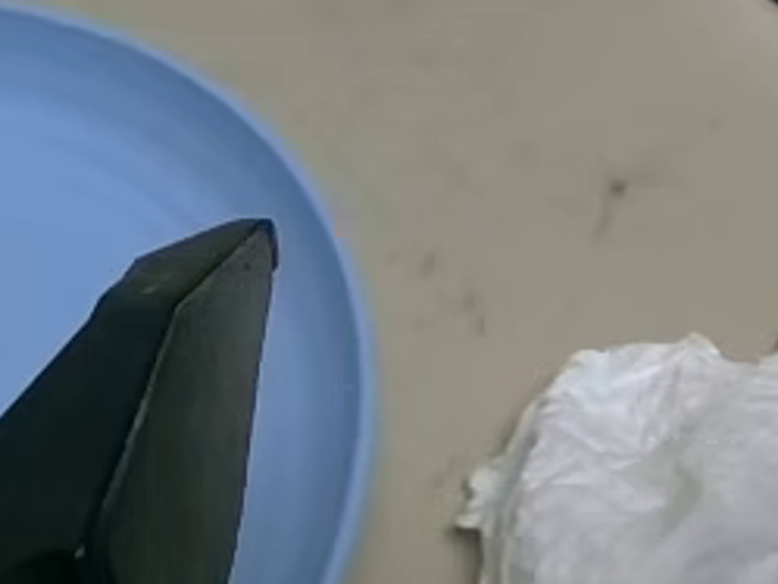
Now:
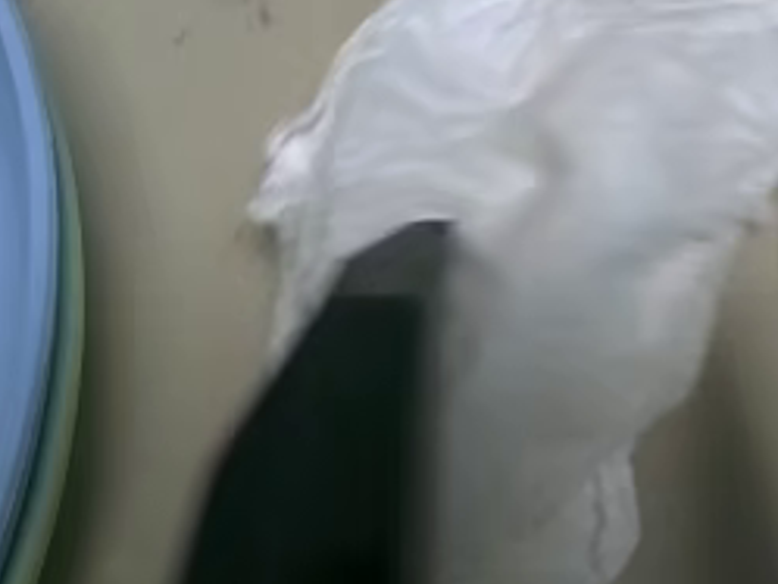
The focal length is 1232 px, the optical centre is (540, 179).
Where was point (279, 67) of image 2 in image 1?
[487, 365]
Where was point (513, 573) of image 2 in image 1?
out of view
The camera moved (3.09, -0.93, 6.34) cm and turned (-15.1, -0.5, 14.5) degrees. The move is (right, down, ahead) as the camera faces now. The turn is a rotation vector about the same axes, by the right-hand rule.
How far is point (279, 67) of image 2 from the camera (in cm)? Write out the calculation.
Match in image 1: (487, 365)
Lens distortion: small
With the camera's turn undone = (487, 365) rotated by (15.1, 0.5, -14.5) degrees = (505, 48)
Shift in x = 505 - 279 = 226 px
Pixels from centre = 505 - 540 = -35 px
Depth = (focal length * move right - pixels from centre * move ahead) / shift = (1232 * 3.09 - (-35) * 6.34) / 226 = (3806.88 - (-221.9)) / 226 = 4028.78 / 226 = 17.8 cm
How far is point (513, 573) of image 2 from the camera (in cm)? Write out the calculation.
Match in image 1: out of view, so can't triangulate
Estimated depth ~ 12.9 cm
